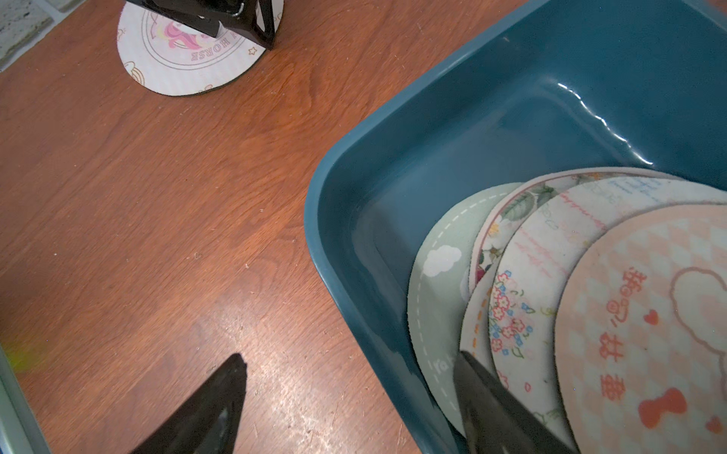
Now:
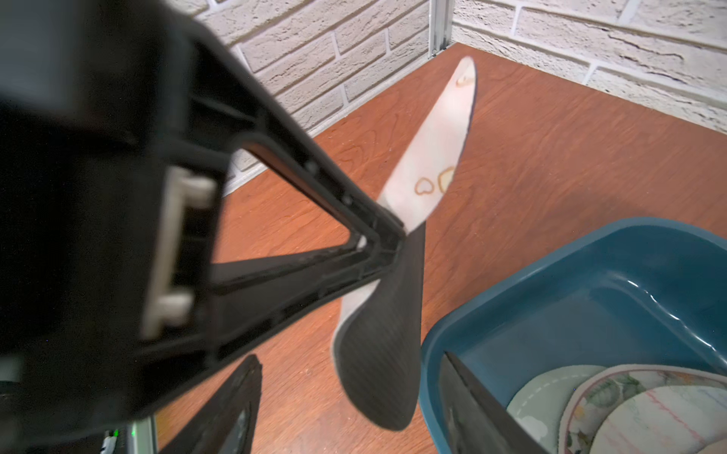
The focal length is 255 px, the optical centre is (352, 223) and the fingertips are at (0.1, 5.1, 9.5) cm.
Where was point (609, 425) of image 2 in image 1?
[521, 233]
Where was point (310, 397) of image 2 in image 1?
[203, 281]
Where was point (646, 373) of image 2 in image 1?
[560, 180]
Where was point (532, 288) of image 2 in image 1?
[449, 109]
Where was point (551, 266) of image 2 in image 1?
[469, 61]
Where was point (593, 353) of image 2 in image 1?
[512, 170]
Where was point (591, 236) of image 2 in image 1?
[515, 15]
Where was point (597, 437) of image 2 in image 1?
[508, 247]
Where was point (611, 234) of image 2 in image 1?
[542, 7]
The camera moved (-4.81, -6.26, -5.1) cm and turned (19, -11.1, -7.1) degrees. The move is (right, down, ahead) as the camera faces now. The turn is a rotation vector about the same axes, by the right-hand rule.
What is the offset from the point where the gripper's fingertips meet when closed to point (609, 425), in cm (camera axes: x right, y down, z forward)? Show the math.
Same point in image 1: (521, 233)
Lens distortion: small, but non-square pixels can throw off triangulation
Estimated depth ≈ 18.8 cm
Right of the camera ≈ 19.0 cm
Down from the camera ≈ 13.9 cm
From the fingertips = (right, down, depth) - fingertips = (19.0, 13.9, 18.8) - (0.1, 5.1, 9.5) = (18.9, 8.8, 9.3) cm
Would the fingertips close on that exact spot? no
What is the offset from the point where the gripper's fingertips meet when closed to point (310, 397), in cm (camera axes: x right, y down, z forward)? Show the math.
Same point in image 1: (203, 281)
Lens distortion: small
Corrected for the turn = (203, 281) rotated by (-19, 11.1, 7.1) degrees = (239, 352)
Disparity in x = 239 - 310 = -71 px
Pixels from centre = 239 - 352 = -113 px
Depth = (focal length * move right - pixels from centre * move ahead) / disparity = (255 * (-4.81) - (-113) * (-5.1)) / (-71) = (-1226.55 - 576.3) / (-71) = -1802.85 / (-71) = 25.4 cm
Right of the camera ≈ -4.2 cm
Down from the camera ≈ 16.1 cm
From the fingertips = (right, down, depth) - fingertips = (-4.2, 16.1, 25.4) - (0.1, 5.1, 9.5) = (-4.3, 11.0, 15.9) cm
Would the fingertips close on that exact spot? no
